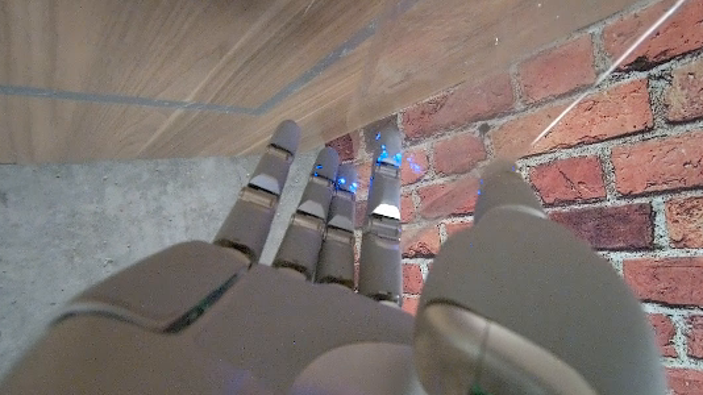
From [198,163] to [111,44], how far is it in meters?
0.36

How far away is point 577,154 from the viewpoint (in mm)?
380

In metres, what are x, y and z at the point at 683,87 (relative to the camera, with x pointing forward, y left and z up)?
(0.312, -0.365, 0.111)

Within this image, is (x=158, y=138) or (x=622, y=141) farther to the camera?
(x=158, y=138)

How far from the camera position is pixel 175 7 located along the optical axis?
193mm

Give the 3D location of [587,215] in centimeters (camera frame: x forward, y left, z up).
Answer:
(38.1, -32.0, -2.3)

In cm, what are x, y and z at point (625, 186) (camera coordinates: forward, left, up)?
(35.1, -34.3, 1.3)

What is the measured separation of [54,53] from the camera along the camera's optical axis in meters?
0.21

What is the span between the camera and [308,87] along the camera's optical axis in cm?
35.6

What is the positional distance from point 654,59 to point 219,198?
65.8cm

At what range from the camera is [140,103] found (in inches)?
11.86

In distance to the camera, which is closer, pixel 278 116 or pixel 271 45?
pixel 271 45

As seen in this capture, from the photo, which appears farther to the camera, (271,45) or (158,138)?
(158,138)

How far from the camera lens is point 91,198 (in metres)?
0.44

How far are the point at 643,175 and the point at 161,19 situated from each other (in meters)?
0.50

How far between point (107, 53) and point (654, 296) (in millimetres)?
607

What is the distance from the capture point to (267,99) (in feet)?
1.19

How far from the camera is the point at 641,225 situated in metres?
0.35

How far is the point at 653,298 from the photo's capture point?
348mm

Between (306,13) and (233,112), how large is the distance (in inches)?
7.51

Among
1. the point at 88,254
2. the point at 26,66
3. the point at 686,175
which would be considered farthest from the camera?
the point at 88,254

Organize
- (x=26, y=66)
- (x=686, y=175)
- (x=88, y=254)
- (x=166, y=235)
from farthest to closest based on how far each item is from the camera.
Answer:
(x=166, y=235), (x=88, y=254), (x=686, y=175), (x=26, y=66)

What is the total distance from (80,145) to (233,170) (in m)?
0.24
